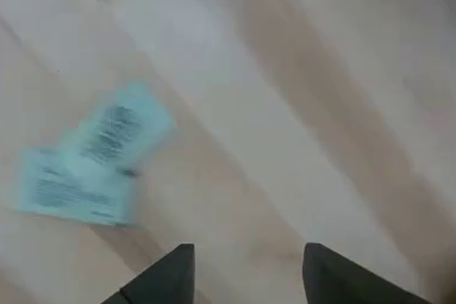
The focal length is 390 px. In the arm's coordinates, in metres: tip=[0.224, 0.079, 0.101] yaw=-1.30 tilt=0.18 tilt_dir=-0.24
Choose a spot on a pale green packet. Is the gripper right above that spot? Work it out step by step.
Pale green packet: at (54, 196)
Spot straight below the gripper: (211, 178)
Offset right in the picture ~ -0.091 m
Offset up in the picture ~ -0.008 m
Picture right, in the arm's axes = (cos(yaw), sin(yaw)) = (cos(-1.30), sin(-1.30)) = (0.267, -0.964)
Picture up, in the arm's axes = (-sin(yaw), cos(yaw)) = (0.964, 0.267)
Move = offset right * picture right + offset up * picture up = -0.091 * (0.267, -0.964) + (-0.008) * (0.964, 0.267) = (-0.032, 0.086) m
Goal = tip + move = (0.224, 0.079) + (-0.032, 0.086) = (0.192, 0.165) m
Distance to move = sqrt((-0.032)**2 + 0.086**2) = 0.092 m
Lined up (within 0.02 m)? 0.092 >= 0.02, so no
